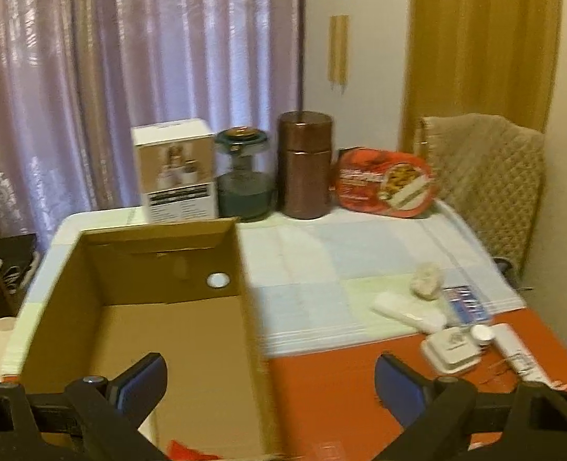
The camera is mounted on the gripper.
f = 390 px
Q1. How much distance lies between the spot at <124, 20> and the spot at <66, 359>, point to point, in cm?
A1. The spot at <124, 20> and the spot at <66, 359> are 132.5 centimeters apart.

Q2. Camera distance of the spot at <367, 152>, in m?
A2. The spot at <367, 152> sits 0.754 meters from the camera.

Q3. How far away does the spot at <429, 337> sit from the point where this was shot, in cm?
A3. In this image, the depth of the spot at <429, 337> is roughly 45.1 centimeters.

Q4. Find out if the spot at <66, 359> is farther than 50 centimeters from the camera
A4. No

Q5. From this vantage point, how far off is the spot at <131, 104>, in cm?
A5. The range from the camera to the spot at <131, 104> is 140.2 centimeters.

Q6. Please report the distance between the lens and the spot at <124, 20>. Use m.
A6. Looking through the camera, the spot at <124, 20> is about 1.232 meters away.

